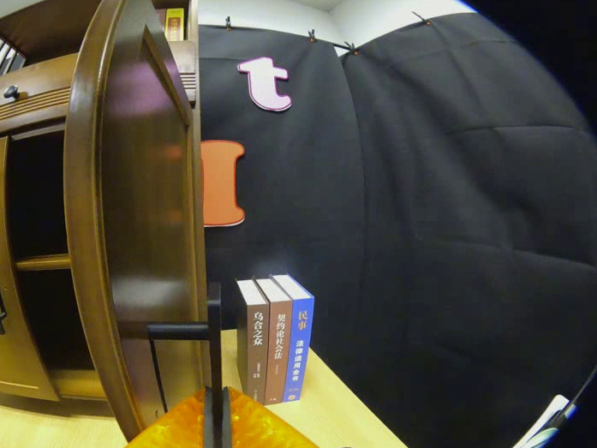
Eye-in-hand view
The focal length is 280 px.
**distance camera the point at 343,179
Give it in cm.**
111.1 cm

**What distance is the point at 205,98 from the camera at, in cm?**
86.0 cm

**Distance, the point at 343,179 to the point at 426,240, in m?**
0.425 m

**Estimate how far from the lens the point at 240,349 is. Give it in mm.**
569 mm

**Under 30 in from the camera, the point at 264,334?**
Yes

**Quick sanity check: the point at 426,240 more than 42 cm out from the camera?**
Yes

